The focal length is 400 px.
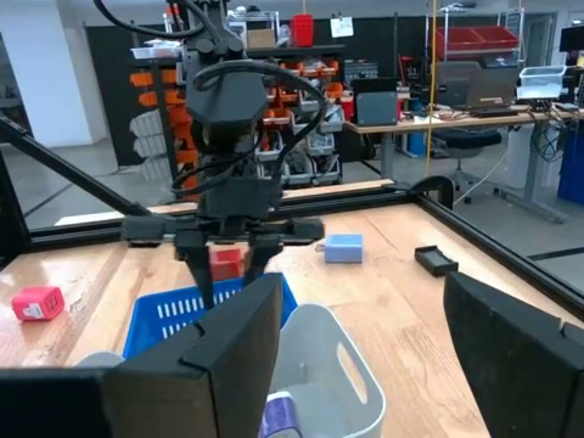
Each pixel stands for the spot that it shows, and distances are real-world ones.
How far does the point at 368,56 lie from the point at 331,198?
3.988 meters

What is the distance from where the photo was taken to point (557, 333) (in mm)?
64

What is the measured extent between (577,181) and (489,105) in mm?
957

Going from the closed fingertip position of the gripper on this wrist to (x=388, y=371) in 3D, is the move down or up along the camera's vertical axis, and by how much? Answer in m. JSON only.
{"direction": "down", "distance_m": 0.120}

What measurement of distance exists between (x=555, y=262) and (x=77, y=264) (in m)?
2.317

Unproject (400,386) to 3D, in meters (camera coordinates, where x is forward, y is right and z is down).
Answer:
(0.331, 0.095, 0.145)

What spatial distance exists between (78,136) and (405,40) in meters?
4.008

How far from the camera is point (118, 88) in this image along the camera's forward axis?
386.3cm

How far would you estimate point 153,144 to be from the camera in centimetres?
262.4

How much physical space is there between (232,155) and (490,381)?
300mm

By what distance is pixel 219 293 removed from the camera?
1.397 ft

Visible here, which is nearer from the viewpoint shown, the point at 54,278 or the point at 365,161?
the point at 54,278

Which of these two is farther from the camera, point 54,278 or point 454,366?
point 54,278

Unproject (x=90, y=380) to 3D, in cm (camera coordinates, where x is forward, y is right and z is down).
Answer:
(3.6, -1.8, 1.4)

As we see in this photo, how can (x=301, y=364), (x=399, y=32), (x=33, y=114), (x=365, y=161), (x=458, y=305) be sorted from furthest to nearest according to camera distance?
1. (x=33, y=114)
2. (x=399, y=32)
3. (x=365, y=161)
4. (x=301, y=364)
5. (x=458, y=305)

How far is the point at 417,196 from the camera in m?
0.755

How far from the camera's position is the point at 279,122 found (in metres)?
2.180

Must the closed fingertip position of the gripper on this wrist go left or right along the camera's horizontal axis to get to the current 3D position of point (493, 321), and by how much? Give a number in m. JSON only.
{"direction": "right", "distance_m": 0.021}

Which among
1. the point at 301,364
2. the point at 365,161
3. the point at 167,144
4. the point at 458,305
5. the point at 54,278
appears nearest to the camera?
the point at 458,305

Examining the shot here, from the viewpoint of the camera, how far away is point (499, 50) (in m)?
4.222

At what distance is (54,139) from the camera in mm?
4888

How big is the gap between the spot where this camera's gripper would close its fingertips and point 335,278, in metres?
0.414

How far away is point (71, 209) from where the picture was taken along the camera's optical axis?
3.254m

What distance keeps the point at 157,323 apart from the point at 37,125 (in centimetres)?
536.9

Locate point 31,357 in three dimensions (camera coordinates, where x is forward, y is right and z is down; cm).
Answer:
(42.5, -26.9, 14.3)

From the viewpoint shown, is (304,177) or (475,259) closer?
(475,259)

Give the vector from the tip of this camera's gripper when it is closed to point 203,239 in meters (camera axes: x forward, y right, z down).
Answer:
(0.250, -0.097, -0.001)
